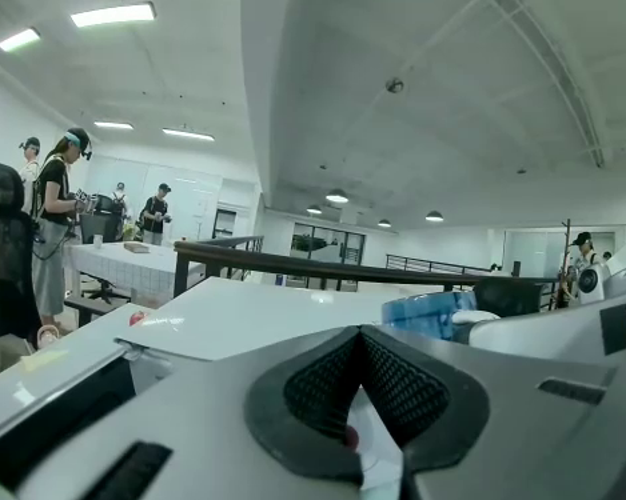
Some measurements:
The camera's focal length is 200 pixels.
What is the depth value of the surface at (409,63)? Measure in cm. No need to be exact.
163 centimeters
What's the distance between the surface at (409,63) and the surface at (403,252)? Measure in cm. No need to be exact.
506 centimeters
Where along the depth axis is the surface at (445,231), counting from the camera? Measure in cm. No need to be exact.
536 centimeters
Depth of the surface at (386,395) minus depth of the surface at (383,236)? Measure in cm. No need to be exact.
-585 centimeters
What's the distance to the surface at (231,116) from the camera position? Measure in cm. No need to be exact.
364 centimeters
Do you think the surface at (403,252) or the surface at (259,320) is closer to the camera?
The surface at (259,320)
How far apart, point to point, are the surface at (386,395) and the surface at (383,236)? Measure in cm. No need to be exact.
624 centimeters
